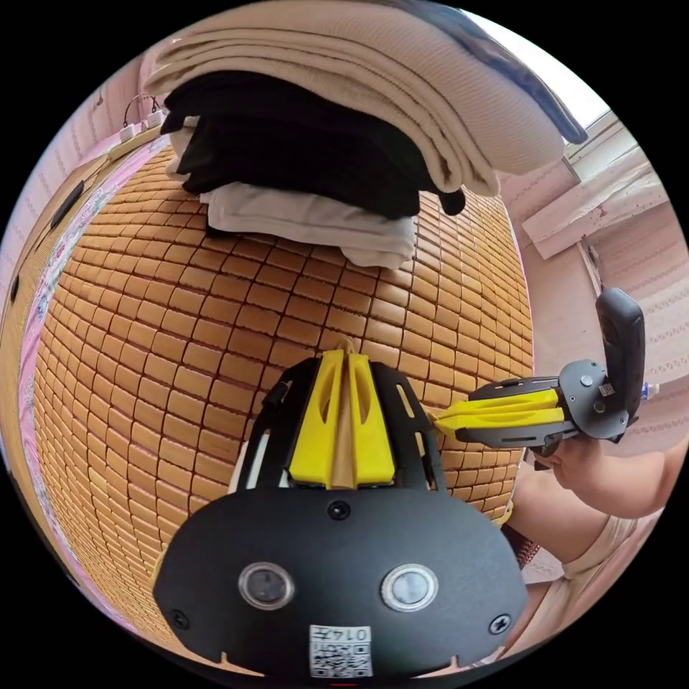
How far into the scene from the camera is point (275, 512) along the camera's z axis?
4.3 cm

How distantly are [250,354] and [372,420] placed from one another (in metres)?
0.140

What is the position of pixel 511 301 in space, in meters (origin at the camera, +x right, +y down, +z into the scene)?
(0.317, -0.096, 0.307)

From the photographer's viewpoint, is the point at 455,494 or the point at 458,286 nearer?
the point at 455,494

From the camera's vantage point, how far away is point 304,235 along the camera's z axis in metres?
0.191

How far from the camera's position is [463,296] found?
26.3cm

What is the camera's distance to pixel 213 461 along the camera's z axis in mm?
146

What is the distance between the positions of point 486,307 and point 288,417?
332 millimetres

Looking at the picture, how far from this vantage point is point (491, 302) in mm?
283

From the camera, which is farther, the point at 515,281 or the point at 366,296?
the point at 515,281

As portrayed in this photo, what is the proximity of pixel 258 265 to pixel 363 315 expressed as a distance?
0.411 feet

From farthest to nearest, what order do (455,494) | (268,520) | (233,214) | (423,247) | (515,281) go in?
(515,281) → (423,247) → (455,494) → (233,214) → (268,520)

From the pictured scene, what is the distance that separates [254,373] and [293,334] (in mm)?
53

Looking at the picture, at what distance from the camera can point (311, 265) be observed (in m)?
0.207

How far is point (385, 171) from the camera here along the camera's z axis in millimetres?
129

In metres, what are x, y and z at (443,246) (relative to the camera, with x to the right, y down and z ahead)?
(0.154, -0.167, 0.277)

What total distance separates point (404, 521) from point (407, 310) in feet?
0.705

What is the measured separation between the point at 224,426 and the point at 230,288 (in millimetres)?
135

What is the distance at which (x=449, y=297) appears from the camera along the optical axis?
0.254 meters

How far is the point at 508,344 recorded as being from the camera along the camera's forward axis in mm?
276

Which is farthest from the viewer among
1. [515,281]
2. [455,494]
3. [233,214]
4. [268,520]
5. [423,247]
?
[515,281]

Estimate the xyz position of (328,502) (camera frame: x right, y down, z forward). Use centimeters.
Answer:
(-0.5, 4.2, 4.7)

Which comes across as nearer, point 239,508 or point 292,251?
point 239,508
